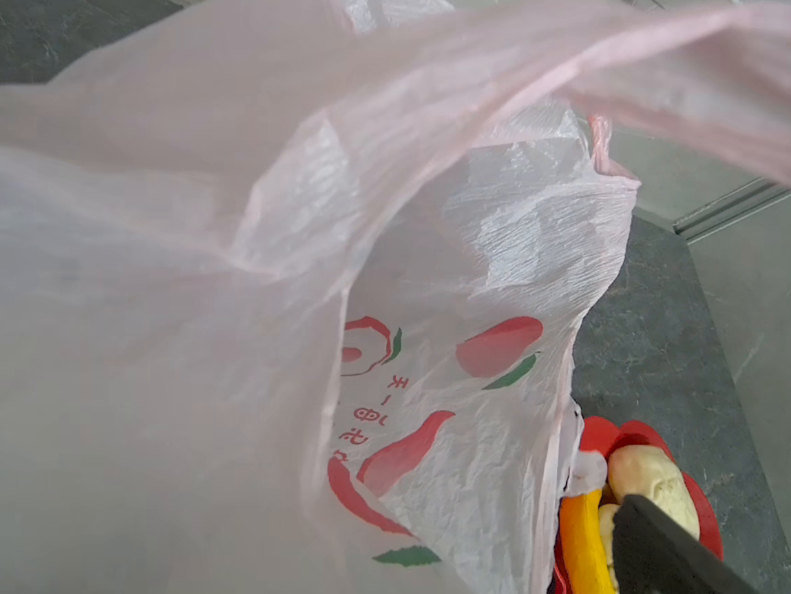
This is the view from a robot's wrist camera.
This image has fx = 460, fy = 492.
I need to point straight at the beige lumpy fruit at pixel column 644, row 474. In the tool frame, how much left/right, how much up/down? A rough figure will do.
Right by 25 centimetres, down by 27 centimetres.
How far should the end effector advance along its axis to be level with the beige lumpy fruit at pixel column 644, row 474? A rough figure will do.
24 centimetres.
